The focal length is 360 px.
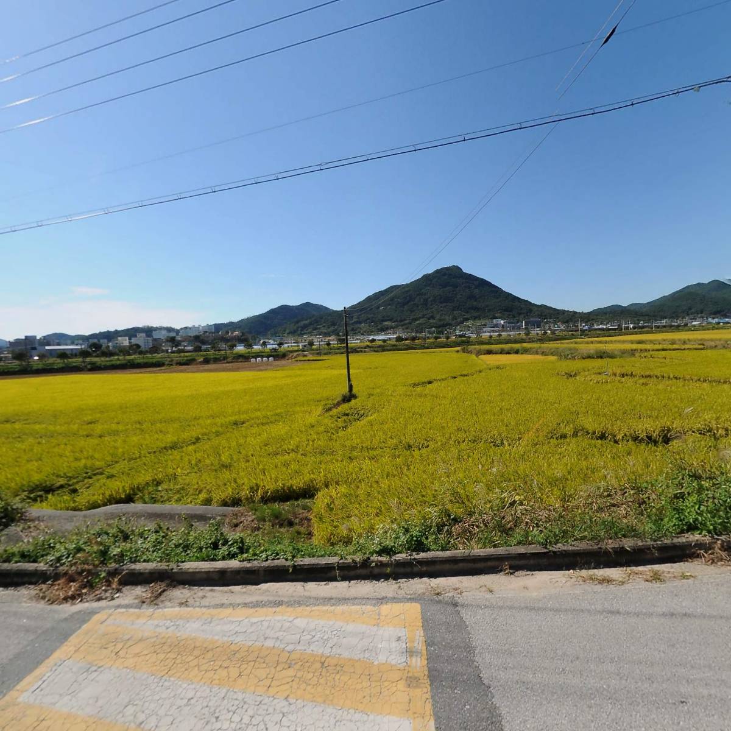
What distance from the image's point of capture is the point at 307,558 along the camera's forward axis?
3.54 m

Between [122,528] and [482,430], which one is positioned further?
[482,430]

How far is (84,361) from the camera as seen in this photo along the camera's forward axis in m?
53.6

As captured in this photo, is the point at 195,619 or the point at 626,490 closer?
the point at 195,619

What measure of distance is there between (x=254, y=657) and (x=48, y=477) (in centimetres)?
794

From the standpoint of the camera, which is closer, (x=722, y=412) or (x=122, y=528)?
(x=122, y=528)

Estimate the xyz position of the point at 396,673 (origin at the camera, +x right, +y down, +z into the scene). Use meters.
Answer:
(0.20, 1.98, 2.29)

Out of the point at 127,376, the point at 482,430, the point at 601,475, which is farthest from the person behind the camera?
the point at 127,376

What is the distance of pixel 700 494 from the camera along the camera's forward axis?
3.93 m

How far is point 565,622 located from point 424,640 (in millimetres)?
1038

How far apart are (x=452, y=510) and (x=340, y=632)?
2.14m

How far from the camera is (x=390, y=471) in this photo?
6.83 metres

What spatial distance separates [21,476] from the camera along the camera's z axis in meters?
7.70

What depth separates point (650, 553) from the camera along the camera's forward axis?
10.7 ft

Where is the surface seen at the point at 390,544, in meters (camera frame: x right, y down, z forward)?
(0.25, 1.80, 3.58)

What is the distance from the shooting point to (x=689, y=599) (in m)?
2.74

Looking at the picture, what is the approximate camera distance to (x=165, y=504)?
620cm

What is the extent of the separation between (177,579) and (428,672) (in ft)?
8.34

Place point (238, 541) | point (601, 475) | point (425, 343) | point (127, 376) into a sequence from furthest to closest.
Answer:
1. point (425, 343)
2. point (127, 376)
3. point (601, 475)
4. point (238, 541)

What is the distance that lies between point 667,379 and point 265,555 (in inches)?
795

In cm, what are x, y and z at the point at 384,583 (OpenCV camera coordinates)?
(17, 199, 327)

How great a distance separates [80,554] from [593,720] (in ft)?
15.2

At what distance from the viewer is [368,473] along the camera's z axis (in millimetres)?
6918
